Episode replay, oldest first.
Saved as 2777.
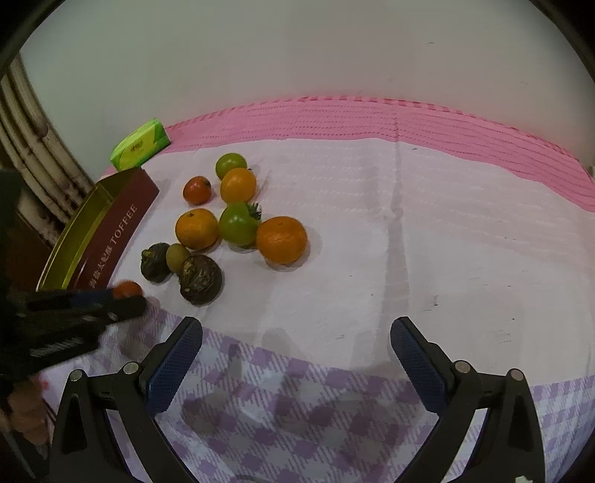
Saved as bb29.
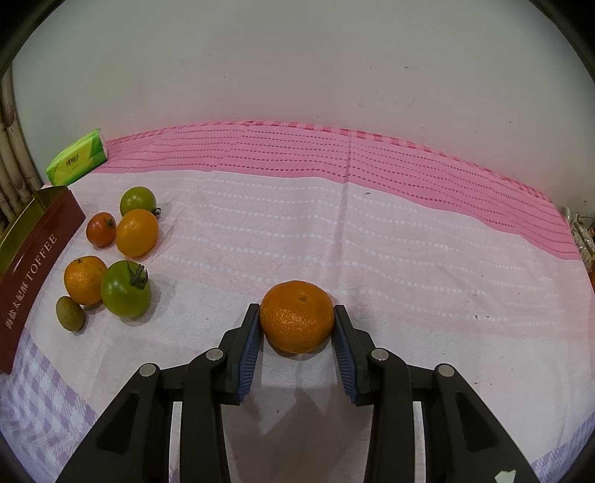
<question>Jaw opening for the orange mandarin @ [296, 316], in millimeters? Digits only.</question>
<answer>35</answer>
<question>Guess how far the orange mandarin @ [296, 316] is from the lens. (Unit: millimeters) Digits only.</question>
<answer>99</answer>
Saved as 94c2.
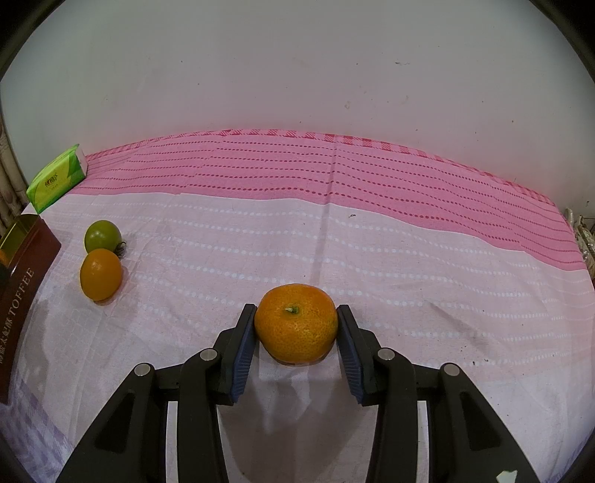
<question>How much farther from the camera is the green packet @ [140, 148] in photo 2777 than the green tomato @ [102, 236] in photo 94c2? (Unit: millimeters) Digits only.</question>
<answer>220</answer>
